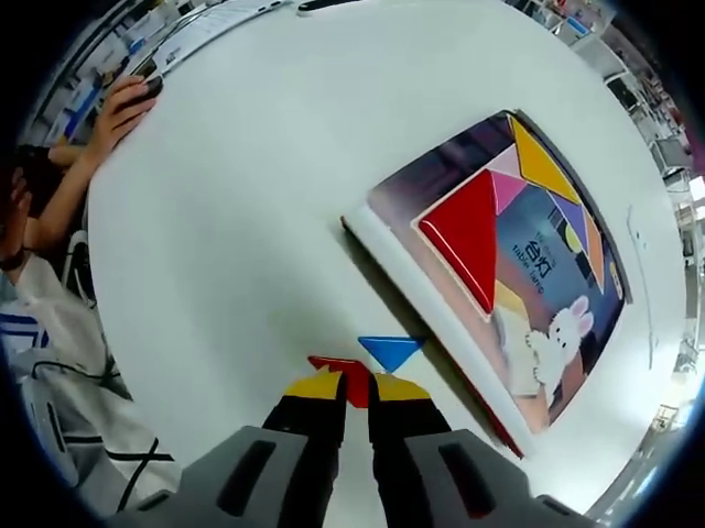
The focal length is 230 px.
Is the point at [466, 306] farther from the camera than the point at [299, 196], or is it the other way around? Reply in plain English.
Checking the point at [466, 306] against the point at [299, 196], the farther from the camera turns out to be the point at [299, 196].

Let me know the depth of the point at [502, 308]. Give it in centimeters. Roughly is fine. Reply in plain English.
Judging by eye, the point at [502, 308] is 14 centimeters from the camera.

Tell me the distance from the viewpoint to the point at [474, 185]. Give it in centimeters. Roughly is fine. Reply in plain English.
Seen from the camera, the point at [474, 185] lies at a depth of 16 centimeters.

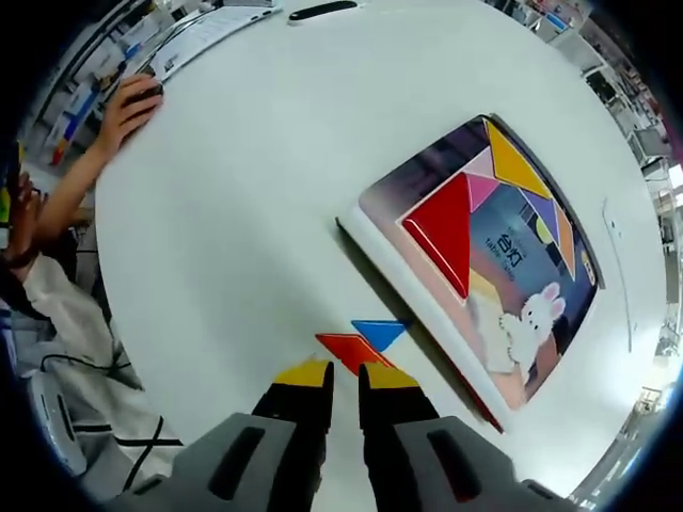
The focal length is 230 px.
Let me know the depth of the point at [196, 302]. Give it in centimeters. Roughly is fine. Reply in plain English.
Judging by eye, the point at [196, 302] is 20 centimeters from the camera.

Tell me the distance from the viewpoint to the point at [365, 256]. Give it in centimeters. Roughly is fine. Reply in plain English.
Seen from the camera, the point at [365, 256] lies at a depth of 19 centimeters.

